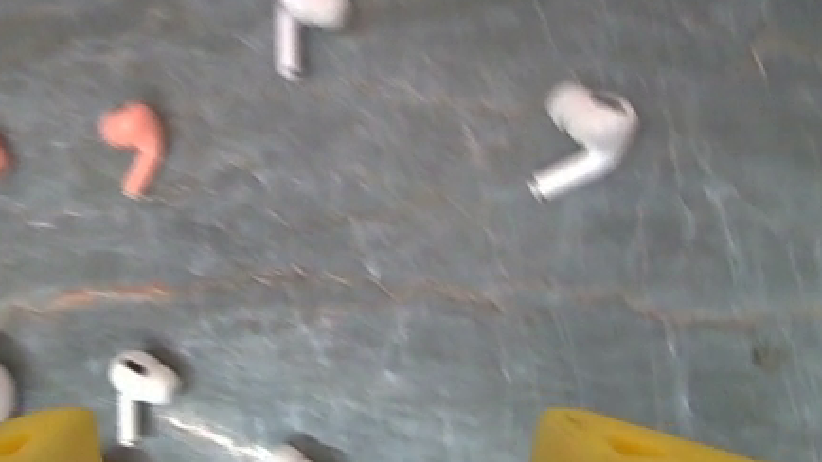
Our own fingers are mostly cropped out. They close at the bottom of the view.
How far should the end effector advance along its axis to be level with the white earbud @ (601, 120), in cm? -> 10.5 centimetres.
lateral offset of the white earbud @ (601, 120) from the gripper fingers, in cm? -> Right by 7.3 centimetres.
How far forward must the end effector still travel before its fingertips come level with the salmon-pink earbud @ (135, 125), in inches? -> 6.3 inches.
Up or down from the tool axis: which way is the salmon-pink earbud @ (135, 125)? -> Down.
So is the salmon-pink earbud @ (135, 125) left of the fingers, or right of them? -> Left.
